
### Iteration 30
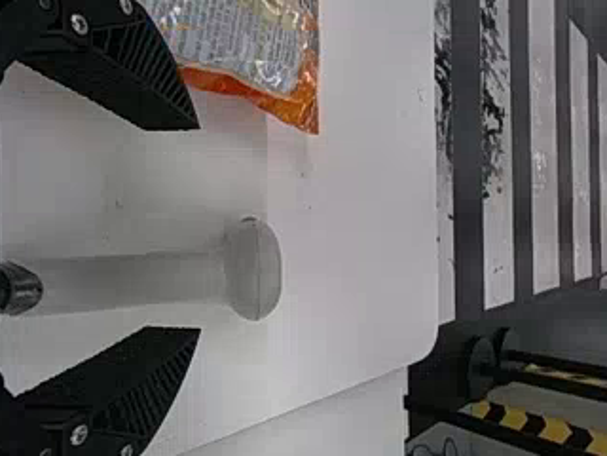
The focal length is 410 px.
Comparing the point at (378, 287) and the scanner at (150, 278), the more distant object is the point at (378, 287).
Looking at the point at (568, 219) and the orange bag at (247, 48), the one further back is the point at (568, 219).

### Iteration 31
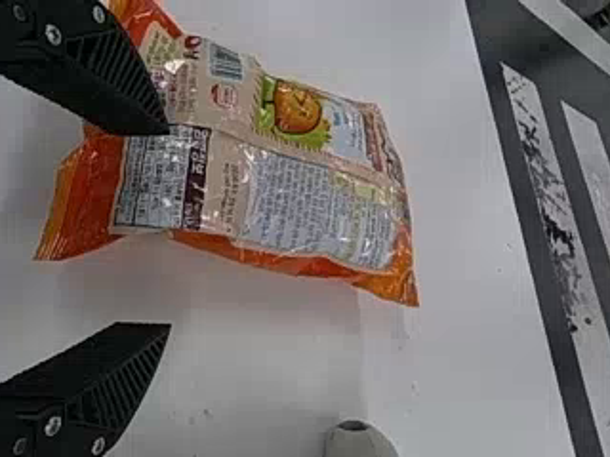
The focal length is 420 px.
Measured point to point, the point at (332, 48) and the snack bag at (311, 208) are twenty-three centimetres apart.
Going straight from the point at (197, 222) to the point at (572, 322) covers two hundred thirty centimetres.
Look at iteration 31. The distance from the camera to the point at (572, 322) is one hundred ninety-nine centimetres.
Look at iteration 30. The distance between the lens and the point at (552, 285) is two hundred ninety-one centimetres.
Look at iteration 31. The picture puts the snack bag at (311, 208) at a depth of twenty-four centimetres.
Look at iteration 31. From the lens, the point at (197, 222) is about twenty centimetres away.
